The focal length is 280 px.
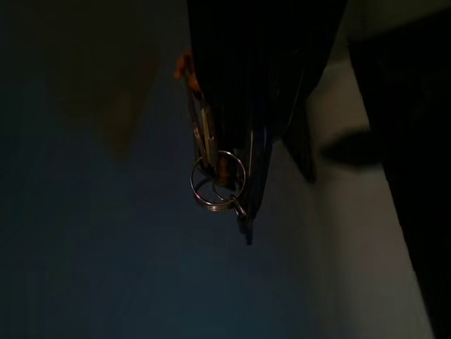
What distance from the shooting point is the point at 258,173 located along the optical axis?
0.091 metres

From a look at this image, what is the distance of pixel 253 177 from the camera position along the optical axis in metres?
0.093

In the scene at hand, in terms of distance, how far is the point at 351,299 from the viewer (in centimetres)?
83.8
